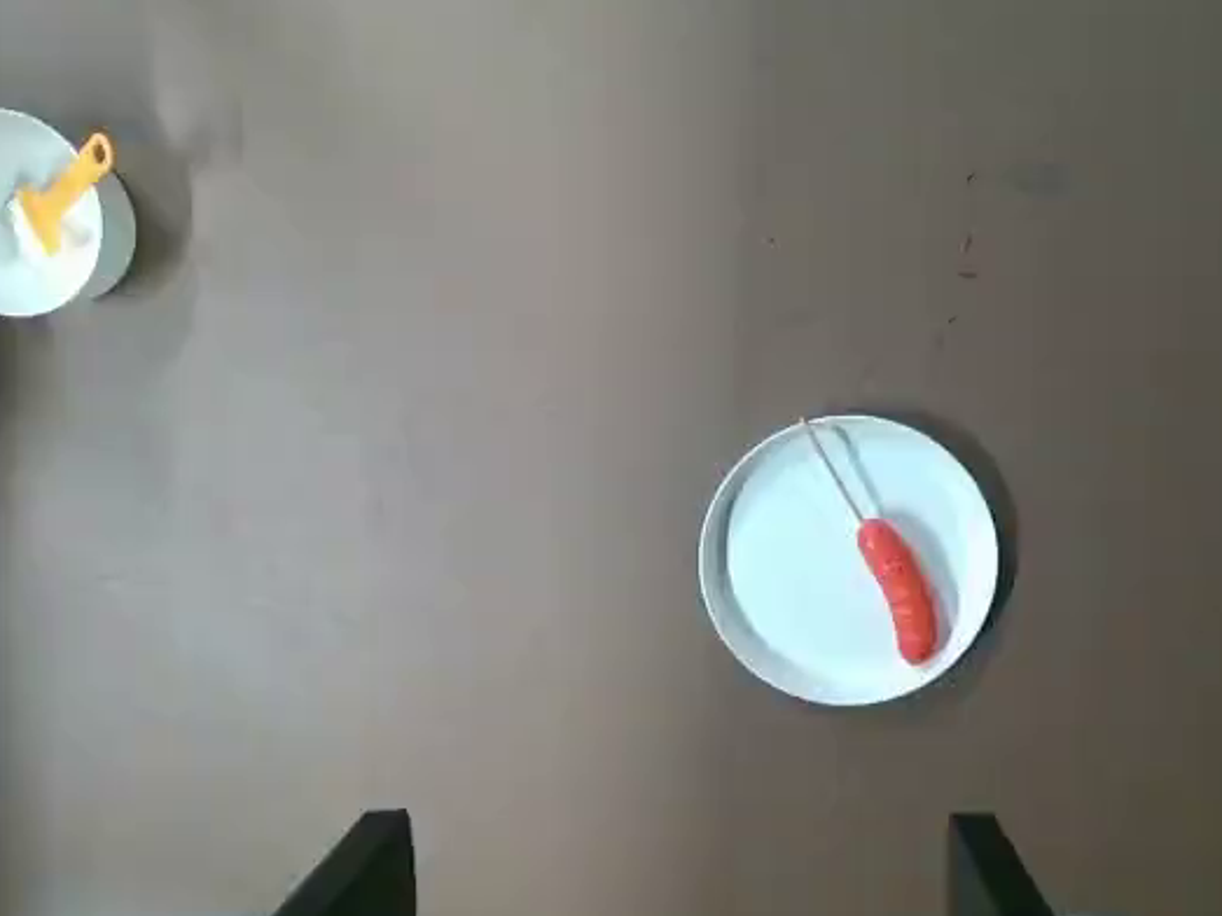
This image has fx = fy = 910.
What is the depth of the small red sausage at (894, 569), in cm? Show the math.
Real span ≈ 9.4 cm
Edge pixels: (874, 518), (929, 657)
Span in pixels = √((929 - 874)² + (657 - 518)²) = 149 px
Distance = focal length × real span / span in pixels = 910 × 9.4 / 149 = 57.4 cm
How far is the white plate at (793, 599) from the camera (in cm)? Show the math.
Real span ≈ 18.4 cm
Edge pixels: (699, 560), (998, 560)
Span in pixels = 998 - 699 = 299 px
Distance = focal length × real span / span in pixels = 910 × 18.4 / 299 = 56.0 cm
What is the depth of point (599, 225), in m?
0.55
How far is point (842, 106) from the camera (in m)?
0.53
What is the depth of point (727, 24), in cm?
52.8
